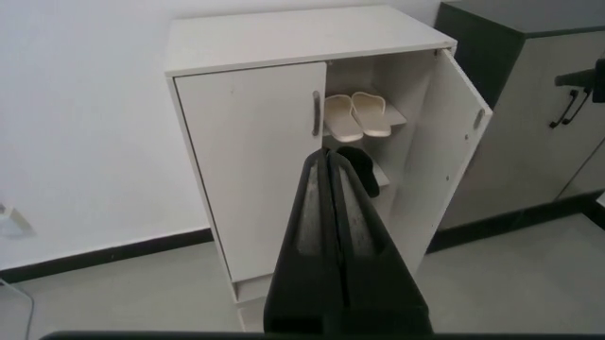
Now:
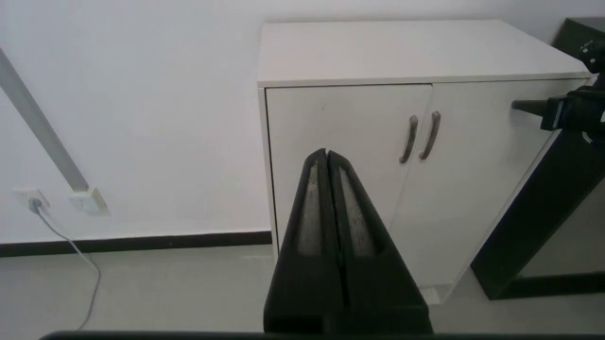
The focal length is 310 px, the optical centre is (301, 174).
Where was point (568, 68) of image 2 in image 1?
[435, 40]
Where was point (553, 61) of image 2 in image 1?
[424, 35]
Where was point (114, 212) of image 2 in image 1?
[42, 233]
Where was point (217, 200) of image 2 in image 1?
[155, 203]
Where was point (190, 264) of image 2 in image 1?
[136, 274]
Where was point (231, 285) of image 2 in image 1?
[181, 286]
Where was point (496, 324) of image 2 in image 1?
[429, 275]
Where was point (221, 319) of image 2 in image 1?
[175, 320]
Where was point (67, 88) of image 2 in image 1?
out of view
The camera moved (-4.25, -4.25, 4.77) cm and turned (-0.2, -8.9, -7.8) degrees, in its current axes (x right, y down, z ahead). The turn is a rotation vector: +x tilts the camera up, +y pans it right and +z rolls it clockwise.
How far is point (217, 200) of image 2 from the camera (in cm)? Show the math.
Same point in image 1: (155, 203)
Lens distortion: small
With the camera's turn undone = (155, 203) rotated by (0.2, 8.9, 7.8) degrees = (208, 185)
Shift in y = 185 - 200 = -15 px
Pixels from centre = 185 - 174 = 11 px
Depth = (focal length · move down - pixels from centre · move ahead) / shift = (310 · (-4.25) - 11 · 4.77) / (-15) = (-1317.5 - 52.47) / (-15) = -1369.97 / (-15) = 91.3 cm
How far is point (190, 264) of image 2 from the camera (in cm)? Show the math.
Same point in image 1: (136, 274)
Lens distortion: small
With the camera's turn undone = (136, 274) rotated by (0.2, 8.9, 7.8) degrees = (183, 247)
Shift in y = 247 - 264 = -17 px
Pixels from centre = 247 - 174 = 73 px
Depth = (focal length · move down - pixels from centre · move ahead) / shift = (310 · (-4.25) - 73 · 4.77) / (-17) = (-1317.5 - 348.21) / (-17) = -1665.71 / (-17) = 98.0 cm
